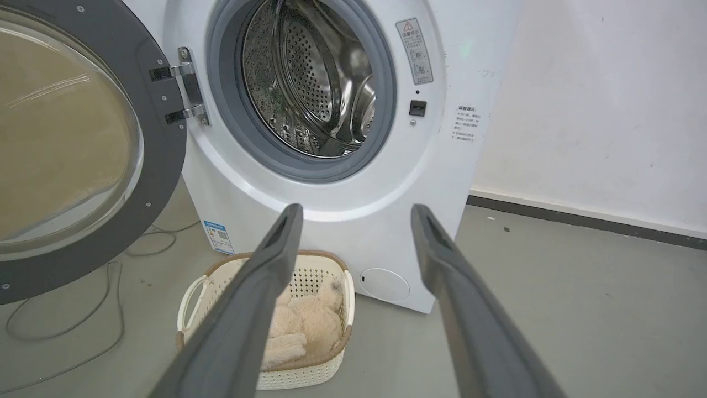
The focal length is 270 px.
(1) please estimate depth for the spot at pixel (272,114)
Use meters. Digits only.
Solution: 0.800
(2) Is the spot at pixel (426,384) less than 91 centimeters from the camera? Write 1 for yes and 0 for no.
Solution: 1
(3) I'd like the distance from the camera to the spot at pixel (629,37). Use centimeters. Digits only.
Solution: 64.0
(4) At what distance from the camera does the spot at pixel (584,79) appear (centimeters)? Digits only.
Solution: 72.2
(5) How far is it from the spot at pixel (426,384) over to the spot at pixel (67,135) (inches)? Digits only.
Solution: 29.0
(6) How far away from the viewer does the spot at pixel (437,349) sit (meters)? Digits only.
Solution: 0.599
